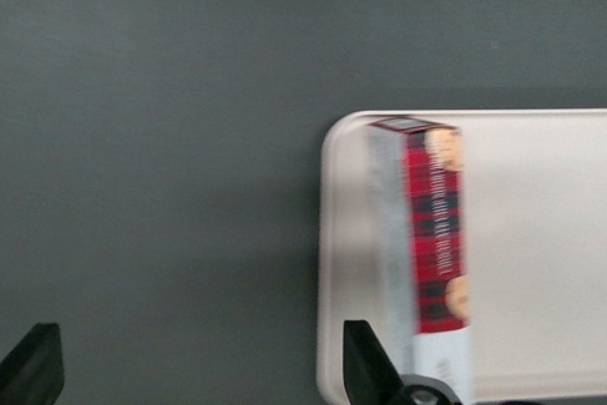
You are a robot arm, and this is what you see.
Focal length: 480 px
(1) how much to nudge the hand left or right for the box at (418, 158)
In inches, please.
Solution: right: 5.0 inches
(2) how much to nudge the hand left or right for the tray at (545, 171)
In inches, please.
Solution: right: 11.1 inches
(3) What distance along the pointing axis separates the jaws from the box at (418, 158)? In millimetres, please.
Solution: 140 millimetres
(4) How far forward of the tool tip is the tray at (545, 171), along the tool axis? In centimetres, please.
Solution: 25.5 centimetres
